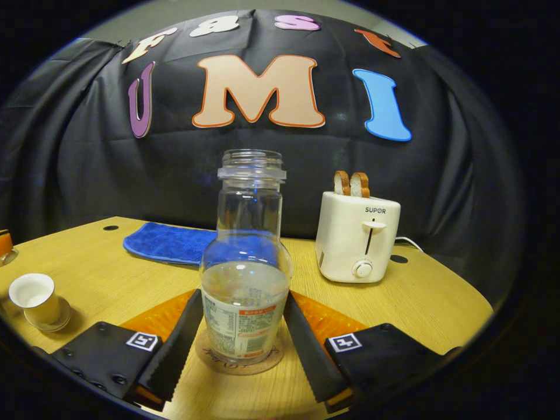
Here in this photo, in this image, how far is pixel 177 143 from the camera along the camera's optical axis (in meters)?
0.478

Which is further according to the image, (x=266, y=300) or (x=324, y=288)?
(x=324, y=288)

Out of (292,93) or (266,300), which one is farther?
(292,93)

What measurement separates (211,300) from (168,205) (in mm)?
550

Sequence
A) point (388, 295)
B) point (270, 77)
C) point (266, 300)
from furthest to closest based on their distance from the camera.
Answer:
point (270, 77) > point (388, 295) > point (266, 300)

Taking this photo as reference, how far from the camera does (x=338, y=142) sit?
458 mm

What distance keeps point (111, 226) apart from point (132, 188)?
0.593 ft

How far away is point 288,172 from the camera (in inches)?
19.15

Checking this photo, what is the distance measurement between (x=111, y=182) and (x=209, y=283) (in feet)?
2.577

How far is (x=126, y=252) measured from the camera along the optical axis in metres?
0.298

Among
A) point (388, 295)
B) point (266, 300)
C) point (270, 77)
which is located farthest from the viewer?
point (270, 77)

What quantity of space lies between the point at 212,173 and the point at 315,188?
11.50 inches

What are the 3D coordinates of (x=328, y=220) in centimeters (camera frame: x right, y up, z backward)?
(8.8, -2.0, -33.0)

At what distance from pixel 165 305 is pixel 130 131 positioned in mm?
715

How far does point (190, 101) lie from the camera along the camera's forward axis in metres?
0.441

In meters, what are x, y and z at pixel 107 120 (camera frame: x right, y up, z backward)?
(-0.718, 0.466, -0.447)

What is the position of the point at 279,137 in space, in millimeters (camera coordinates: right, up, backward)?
(4, 219, -464)

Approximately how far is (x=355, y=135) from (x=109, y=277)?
2.175 ft

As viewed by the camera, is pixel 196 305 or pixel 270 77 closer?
pixel 196 305

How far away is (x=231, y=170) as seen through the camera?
97mm

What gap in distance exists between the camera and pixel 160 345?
5.2cm

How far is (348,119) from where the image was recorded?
43.8 centimetres

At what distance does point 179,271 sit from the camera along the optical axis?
10.84 inches
